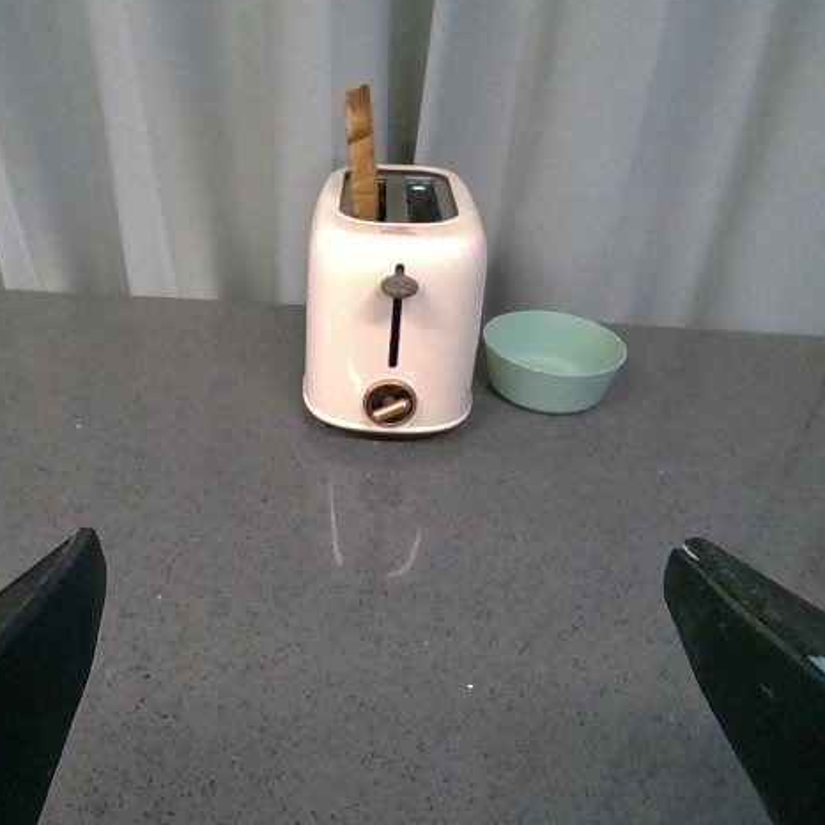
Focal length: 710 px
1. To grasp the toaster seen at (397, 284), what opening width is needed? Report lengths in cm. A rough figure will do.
For the toaster seen at (397, 284), the width is 12 centimeters.
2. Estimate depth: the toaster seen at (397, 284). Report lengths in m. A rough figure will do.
Seen from the camera, the toaster seen at (397, 284) lies at a depth of 0.45 meters.
